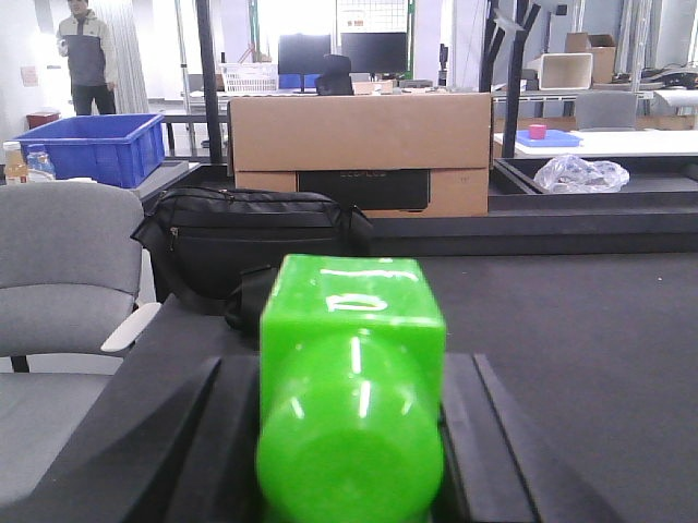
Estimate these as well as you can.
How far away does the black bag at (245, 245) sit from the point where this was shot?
The black bag at (245, 245) sits about 0.807m away.

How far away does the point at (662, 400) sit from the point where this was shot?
The point at (662, 400) sits about 0.571m away.

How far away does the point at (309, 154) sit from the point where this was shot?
The point at (309, 154) sits about 0.935m away.

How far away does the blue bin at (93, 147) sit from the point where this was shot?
The blue bin at (93, 147) sits about 1.485m away.

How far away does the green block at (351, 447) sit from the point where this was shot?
The green block at (351, 447) sits about 0.075m away.

